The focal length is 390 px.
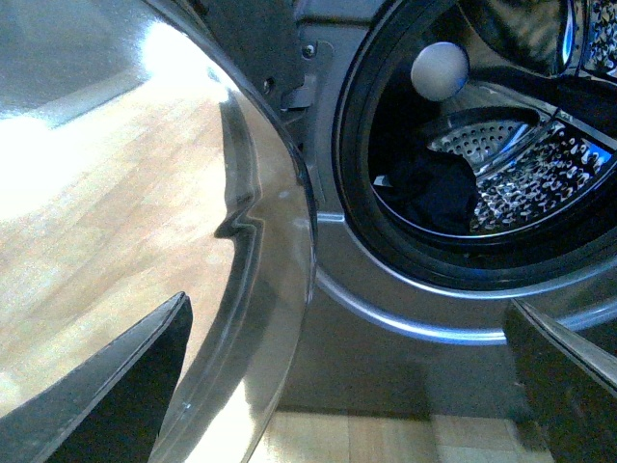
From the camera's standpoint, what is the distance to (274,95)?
10.50 inches

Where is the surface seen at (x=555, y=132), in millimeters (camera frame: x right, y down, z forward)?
(485, -205, 746)

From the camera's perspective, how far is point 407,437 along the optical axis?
0.599 meters

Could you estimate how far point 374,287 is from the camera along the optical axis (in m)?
0.460

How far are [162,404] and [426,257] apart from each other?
40.2 cm

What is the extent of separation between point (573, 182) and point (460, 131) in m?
0.235

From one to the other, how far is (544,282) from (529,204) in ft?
1.030

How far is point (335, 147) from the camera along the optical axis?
1.198ft

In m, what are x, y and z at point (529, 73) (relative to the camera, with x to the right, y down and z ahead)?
(0.424, -0.313, 0.729)

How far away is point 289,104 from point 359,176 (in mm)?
114

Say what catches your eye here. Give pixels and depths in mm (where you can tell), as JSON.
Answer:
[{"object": "door glass", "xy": [194, 242]}, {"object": "clothes", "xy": [434, 193], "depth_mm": 570}]

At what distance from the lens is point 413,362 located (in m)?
0.525

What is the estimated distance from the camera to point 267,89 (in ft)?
0.849

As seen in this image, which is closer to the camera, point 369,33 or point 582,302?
point 369,33

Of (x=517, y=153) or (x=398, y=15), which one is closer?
(x=398, y=15)

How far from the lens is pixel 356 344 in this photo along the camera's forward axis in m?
0.508

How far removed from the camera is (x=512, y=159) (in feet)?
2.654

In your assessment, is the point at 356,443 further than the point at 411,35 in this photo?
Yes
